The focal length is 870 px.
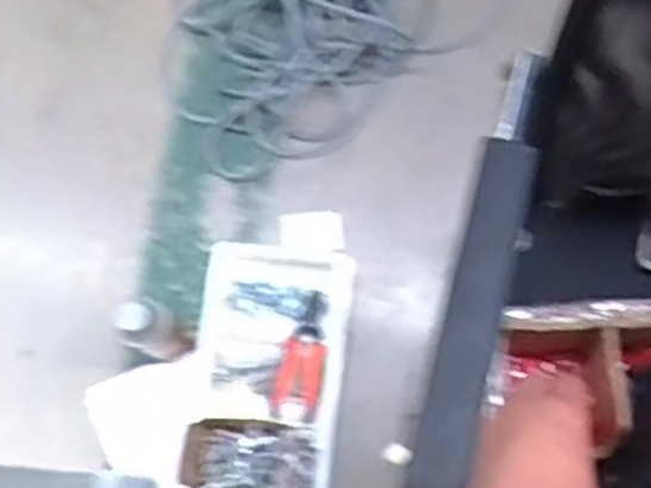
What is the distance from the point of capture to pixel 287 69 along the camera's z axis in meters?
1.128

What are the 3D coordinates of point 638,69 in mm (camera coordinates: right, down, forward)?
(273, -153, 751)

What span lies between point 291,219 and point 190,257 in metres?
0.137

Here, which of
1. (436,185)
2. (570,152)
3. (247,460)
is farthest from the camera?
(436,185)

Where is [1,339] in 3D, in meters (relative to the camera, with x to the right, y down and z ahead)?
(-0.418, 0.123, 1.134)

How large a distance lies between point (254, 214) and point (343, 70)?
0.219 metres

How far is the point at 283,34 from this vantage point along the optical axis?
1.128 m

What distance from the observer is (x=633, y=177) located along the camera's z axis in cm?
67.2

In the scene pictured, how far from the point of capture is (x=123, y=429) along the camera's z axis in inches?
41.55

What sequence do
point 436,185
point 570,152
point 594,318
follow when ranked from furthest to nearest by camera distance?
point 436,185
point 570,152
point 594,318

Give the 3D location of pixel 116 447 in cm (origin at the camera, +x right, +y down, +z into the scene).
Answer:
(-25.2, 24.5, 105.5)

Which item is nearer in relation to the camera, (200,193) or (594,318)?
(594,318)

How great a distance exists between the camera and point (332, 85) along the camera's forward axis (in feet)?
3.629

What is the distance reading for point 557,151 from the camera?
27.96 inches

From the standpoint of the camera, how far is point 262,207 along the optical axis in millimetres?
1121

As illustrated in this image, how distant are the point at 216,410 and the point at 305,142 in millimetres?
358

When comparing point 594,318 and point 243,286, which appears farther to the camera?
point 243,286

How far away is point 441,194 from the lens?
1090mm

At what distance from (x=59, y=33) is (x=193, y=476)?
0.640m

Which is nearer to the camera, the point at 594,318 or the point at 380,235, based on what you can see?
the point at 594,318

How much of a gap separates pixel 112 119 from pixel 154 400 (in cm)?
38.3

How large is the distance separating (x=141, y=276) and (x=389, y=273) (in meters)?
0.321

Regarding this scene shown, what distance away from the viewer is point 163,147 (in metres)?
1.143
